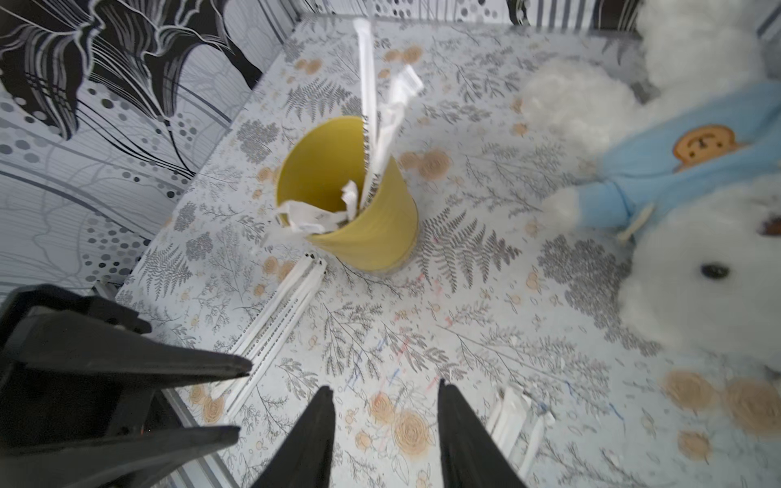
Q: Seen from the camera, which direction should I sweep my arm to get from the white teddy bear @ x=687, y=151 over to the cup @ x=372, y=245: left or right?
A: left
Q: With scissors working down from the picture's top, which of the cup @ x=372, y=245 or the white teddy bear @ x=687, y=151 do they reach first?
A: the white teddy bear
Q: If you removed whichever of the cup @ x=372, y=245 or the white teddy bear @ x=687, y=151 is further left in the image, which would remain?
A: the white teddy bear
